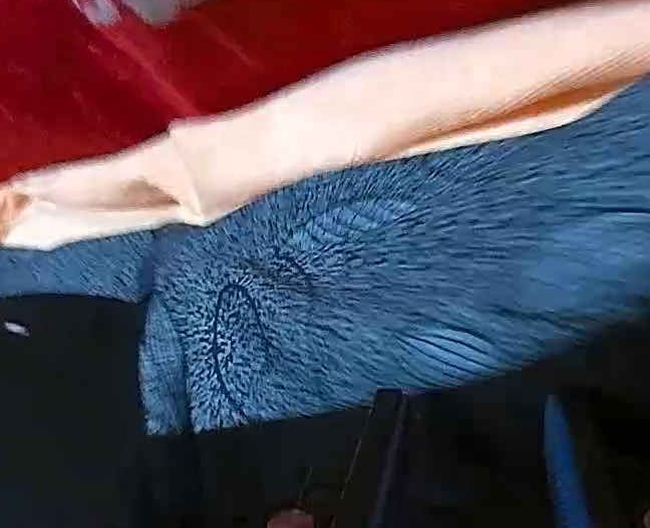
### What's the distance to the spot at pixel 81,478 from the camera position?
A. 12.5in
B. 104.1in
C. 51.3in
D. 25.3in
A

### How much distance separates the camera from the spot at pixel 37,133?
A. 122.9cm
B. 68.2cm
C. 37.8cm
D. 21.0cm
C

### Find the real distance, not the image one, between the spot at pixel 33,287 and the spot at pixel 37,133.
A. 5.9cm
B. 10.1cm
B

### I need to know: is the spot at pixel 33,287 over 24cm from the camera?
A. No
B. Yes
B

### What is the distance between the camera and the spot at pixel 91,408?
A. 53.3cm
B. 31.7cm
B

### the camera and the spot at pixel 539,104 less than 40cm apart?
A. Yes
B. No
A

